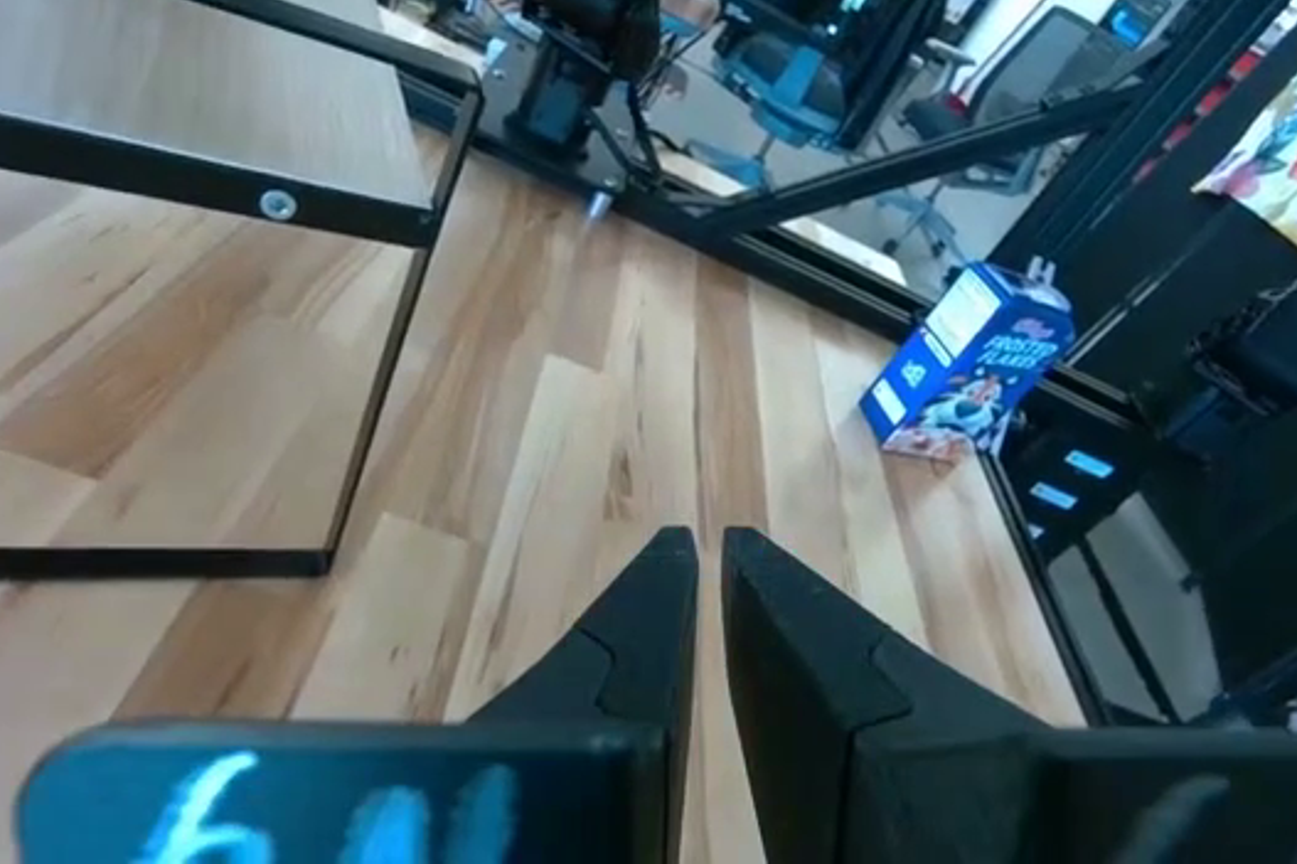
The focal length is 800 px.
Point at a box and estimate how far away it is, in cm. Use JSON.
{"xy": [993, 338], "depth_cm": 46.2}
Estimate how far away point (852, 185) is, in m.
0.577
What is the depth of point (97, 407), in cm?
28.4
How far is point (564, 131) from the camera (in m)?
0.562
